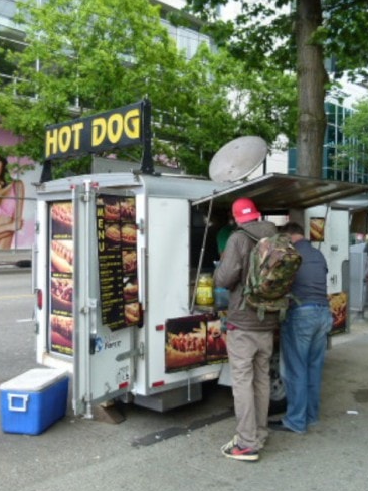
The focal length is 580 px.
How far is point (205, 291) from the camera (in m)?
5.355
